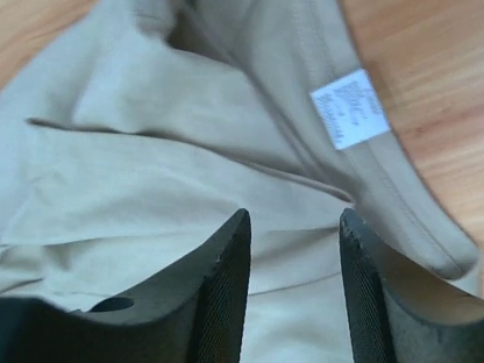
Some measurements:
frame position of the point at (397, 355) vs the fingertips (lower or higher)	lower
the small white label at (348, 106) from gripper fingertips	8.2 cm
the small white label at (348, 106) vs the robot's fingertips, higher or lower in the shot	higher
